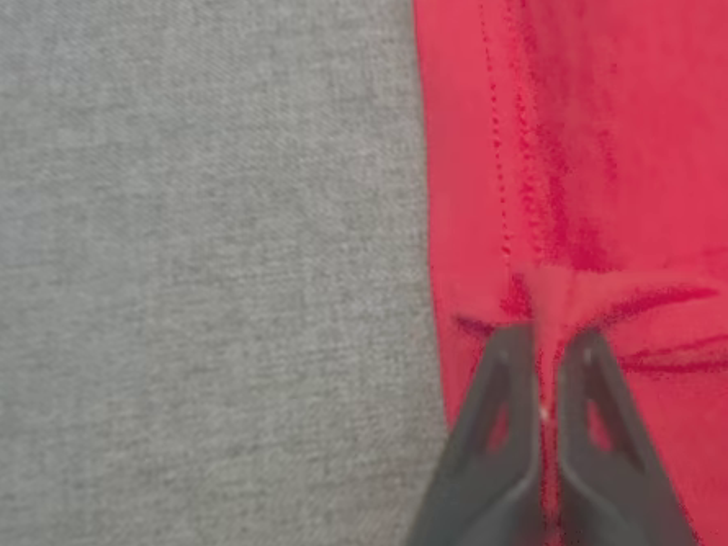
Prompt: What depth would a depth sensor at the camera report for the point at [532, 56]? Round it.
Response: 5 inches.

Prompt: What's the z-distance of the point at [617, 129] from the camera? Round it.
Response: 5 inches.

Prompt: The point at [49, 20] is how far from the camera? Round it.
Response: 6 inches.

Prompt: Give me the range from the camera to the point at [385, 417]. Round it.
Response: 5 inches.

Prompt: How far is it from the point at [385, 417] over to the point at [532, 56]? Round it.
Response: 3 inches.

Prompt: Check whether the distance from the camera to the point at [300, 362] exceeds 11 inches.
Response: No.

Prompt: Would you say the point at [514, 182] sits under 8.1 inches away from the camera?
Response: Yes.

